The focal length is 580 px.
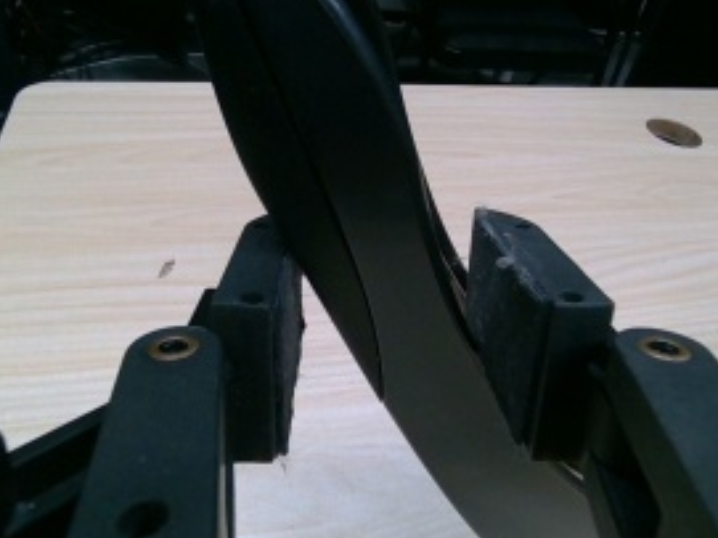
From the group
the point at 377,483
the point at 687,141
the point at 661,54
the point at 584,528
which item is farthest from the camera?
the point at 661,54

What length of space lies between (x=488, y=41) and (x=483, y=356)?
3.984 ft

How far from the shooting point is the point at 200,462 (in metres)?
0.055

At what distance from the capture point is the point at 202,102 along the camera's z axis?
452mm

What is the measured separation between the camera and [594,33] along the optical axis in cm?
129.2

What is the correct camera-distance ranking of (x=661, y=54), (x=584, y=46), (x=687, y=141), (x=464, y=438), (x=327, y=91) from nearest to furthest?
(x=327, y=91)
(x=464, y=438)
(x=687, y=141)
(x=584, y=46)
(x=661, y=54)

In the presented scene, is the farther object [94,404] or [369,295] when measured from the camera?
[94,404]

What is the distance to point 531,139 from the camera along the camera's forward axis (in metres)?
0.477

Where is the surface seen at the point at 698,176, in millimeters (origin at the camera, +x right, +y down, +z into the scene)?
(277, -76, 470)

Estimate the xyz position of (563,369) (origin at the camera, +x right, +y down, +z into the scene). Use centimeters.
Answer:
(2.8, 1.4, 8.0)

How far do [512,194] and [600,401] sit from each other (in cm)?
35.6

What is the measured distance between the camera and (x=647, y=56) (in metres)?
1.338

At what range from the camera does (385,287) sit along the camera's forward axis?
3.61 inches

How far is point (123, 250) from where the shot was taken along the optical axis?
1.068 ft

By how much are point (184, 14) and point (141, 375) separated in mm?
1581

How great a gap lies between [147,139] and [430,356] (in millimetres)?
366

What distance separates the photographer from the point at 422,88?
51.6cm

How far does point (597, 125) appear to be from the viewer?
1.676ft

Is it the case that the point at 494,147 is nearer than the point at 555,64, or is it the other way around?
the point at 494,147

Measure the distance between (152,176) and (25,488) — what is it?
34.2 centimetres

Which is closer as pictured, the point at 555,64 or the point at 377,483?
the point at 377,483

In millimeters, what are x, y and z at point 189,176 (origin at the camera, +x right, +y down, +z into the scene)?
(-114, -62, 382)

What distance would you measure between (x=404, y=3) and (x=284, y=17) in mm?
1398
